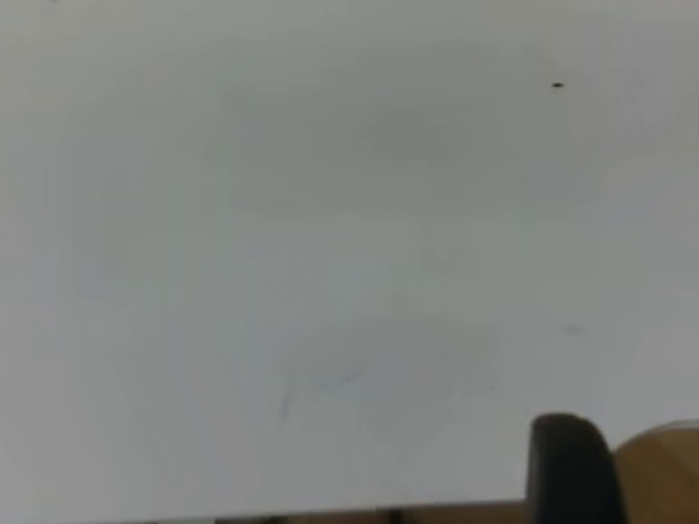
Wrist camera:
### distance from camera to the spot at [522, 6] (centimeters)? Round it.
40 cm.

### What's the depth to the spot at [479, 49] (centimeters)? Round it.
40 cm.

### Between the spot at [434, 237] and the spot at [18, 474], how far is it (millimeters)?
157 mm.

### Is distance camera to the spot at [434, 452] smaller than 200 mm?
Nope.

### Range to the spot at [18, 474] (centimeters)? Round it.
36 cm.

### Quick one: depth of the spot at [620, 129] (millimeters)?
385 mm.

